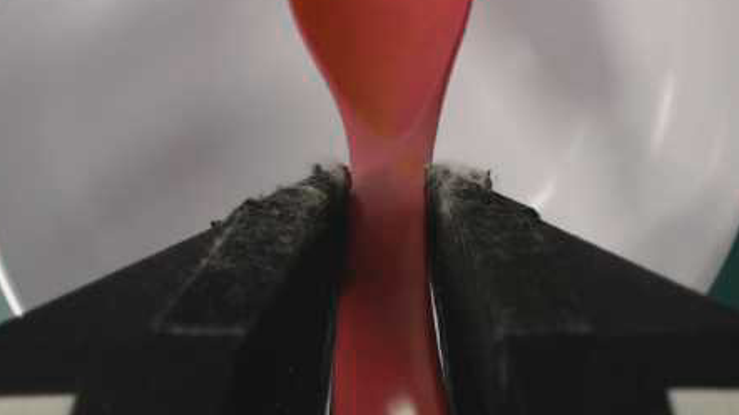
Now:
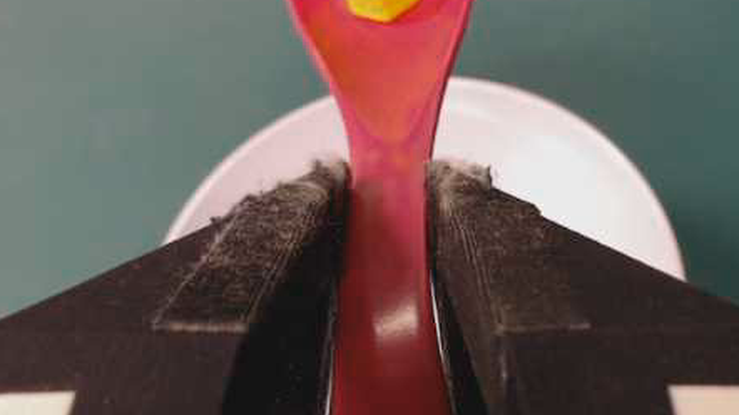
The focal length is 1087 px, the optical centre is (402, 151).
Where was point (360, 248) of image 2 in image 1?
moved
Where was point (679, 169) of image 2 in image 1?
out of view
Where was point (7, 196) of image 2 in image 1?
out of view
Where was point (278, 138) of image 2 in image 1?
out of view
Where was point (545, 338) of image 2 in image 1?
on the gripper
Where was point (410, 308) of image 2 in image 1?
moved
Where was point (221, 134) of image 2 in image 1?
out of view
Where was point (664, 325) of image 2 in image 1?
on the gripper
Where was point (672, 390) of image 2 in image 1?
on the gripper
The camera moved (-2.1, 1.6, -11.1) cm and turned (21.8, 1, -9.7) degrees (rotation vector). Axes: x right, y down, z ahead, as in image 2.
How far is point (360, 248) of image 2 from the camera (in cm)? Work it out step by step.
In image 1: it moved, so can't triangulate
Depth by eye ≈ 13.9 cm
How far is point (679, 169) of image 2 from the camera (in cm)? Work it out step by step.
In image 1: out of view, so can't triangulate
Depth by eye ≈ 38.3 cm
